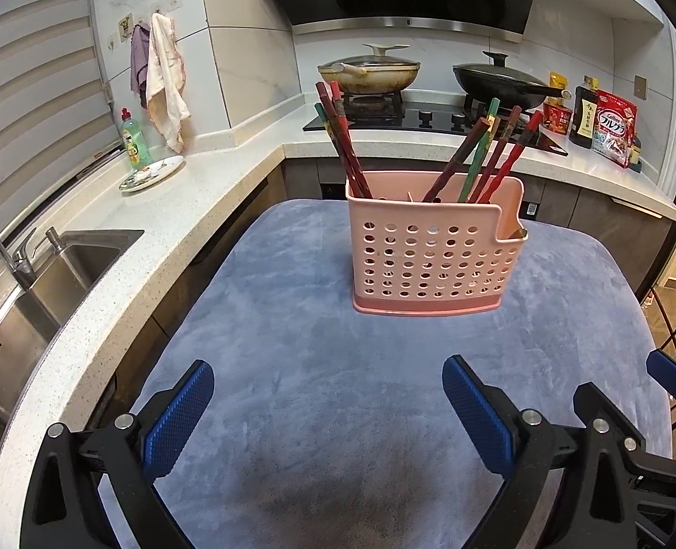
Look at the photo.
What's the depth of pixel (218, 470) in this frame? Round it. 20 cm
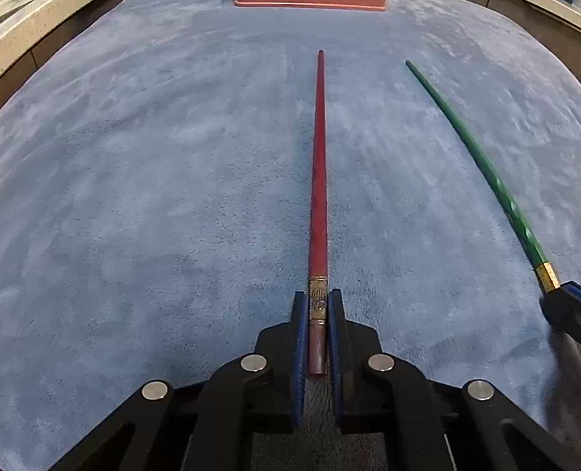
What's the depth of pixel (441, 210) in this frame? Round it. 16 cm
